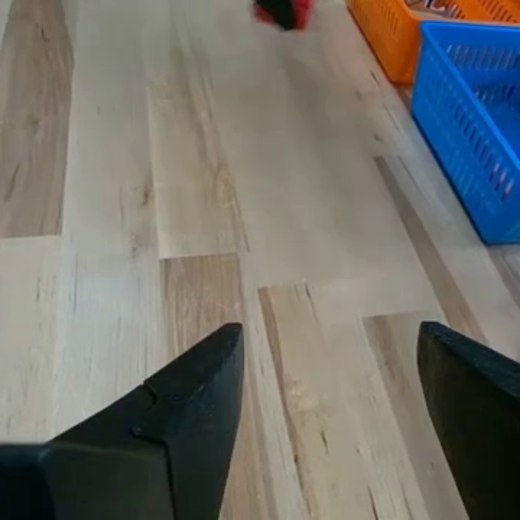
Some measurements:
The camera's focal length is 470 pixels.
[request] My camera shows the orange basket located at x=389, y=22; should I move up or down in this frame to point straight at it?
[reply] Up
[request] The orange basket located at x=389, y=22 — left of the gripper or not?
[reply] No
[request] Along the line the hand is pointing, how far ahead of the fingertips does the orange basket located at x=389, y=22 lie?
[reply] 27.7 cm
